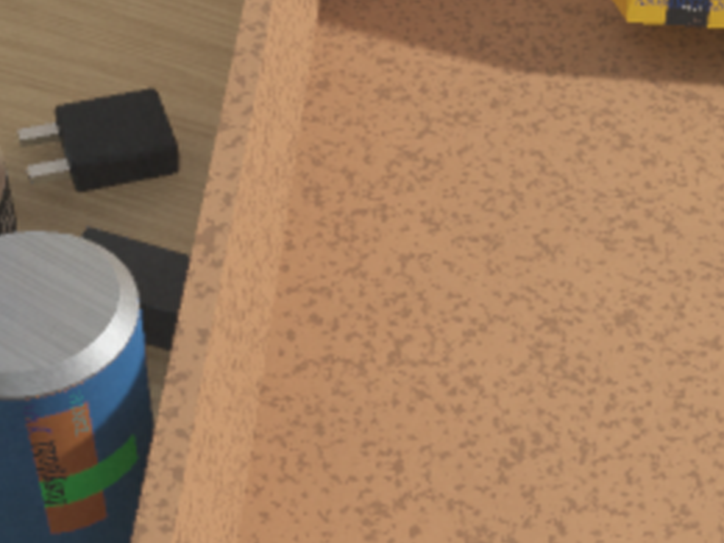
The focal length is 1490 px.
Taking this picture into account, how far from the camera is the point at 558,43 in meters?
0.640

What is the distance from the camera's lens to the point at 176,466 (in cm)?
33.4

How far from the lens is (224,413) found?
40.1cm

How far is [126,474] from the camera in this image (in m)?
0.374

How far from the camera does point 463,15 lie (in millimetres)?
652

